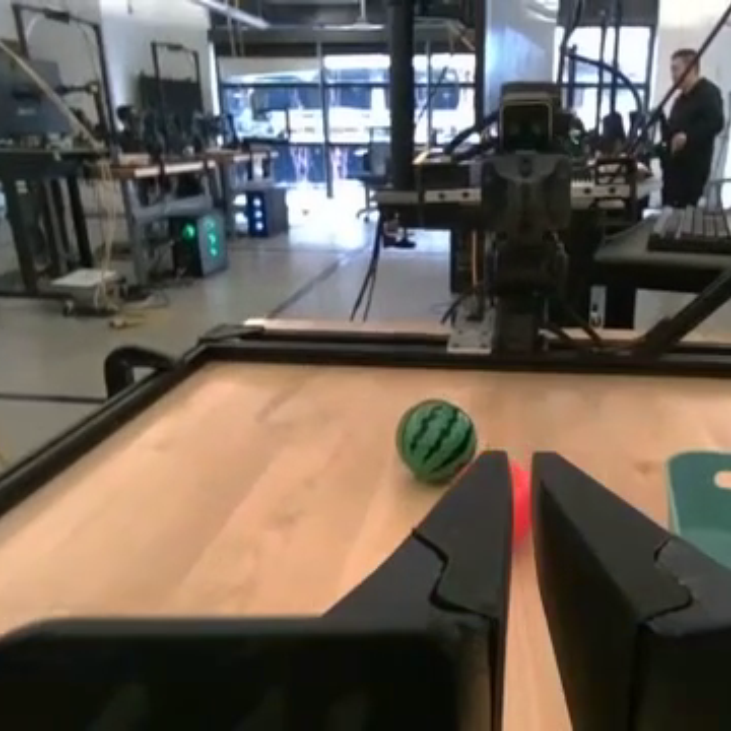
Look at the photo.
Question: Is the ball at (433, 433) still farther away than 20 centimetres along the line the tool tip is pointing? (yes/no)
Answer: yes

Question: Estimate how far the ball at (433, 433) sits to the left or right of the gripper tips. (Unit: centimetres)
Answer: The left/right displacement of the ball at (433, 433) relative to the tool tip is 3.5 centimetres to the left.

